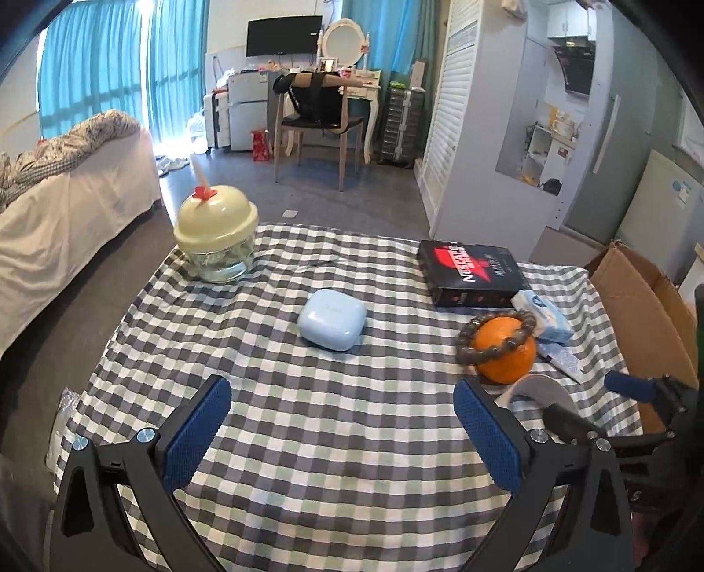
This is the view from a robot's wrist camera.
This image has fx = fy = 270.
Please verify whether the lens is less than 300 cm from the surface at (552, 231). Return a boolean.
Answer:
True
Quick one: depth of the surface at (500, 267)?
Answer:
Roughly 26.1 cm
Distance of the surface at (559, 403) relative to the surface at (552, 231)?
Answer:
Roughly 146.9 cm
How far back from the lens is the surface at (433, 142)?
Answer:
Roughly 142.2 cm
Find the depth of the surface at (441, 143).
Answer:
Roughly 124.6 cm
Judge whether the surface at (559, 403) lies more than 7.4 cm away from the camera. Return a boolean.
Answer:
True
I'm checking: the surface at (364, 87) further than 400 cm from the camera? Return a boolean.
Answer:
False
